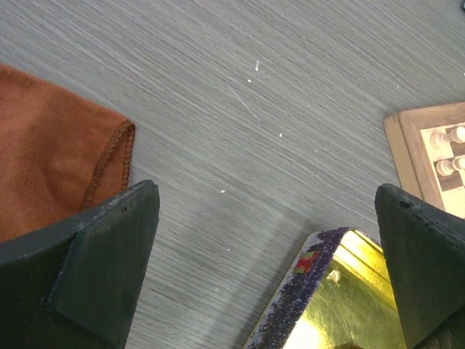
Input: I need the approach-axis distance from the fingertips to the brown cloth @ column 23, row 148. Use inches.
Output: Close to 2.0 in.
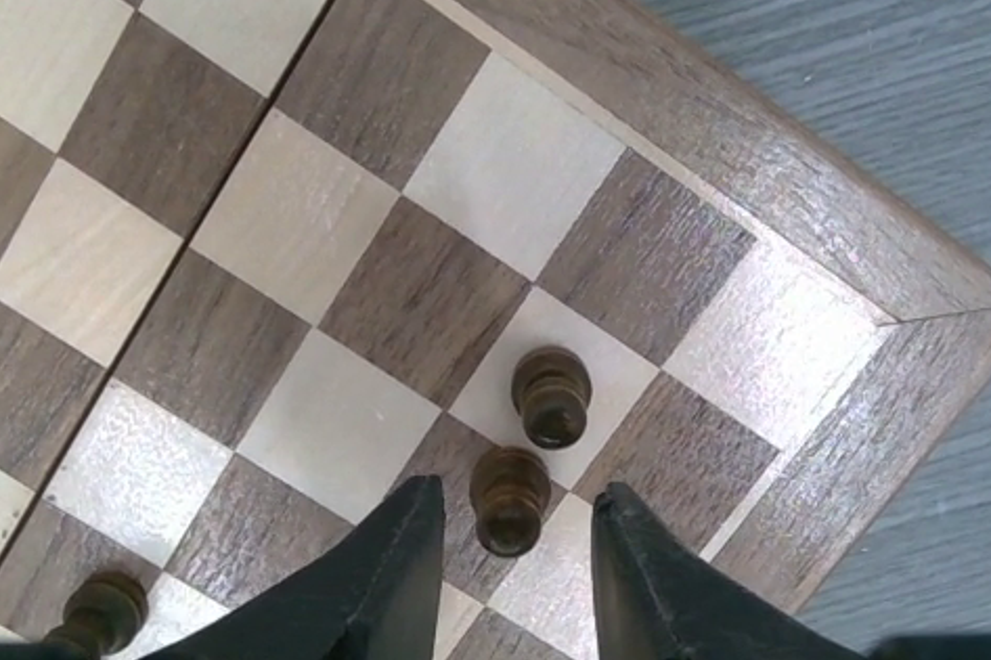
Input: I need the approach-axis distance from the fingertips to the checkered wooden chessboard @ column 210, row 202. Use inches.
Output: Close to 2.1 in.
